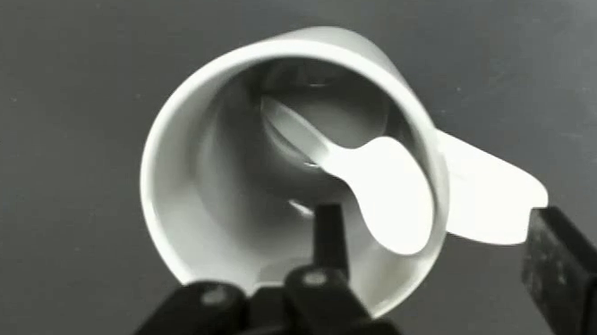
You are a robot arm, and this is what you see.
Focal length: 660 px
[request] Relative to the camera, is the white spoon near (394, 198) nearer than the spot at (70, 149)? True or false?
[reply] True
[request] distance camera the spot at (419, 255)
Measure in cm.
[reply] The camera is 18.0 cm from the spot at (419, 255).
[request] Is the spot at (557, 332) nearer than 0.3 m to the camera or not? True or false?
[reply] True
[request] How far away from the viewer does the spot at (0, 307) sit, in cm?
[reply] Approximately 35.3 cm.
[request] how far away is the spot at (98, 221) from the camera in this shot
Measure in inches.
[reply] It's 13.1 in away.
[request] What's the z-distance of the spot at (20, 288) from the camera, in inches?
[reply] 13.7 in from the camera.
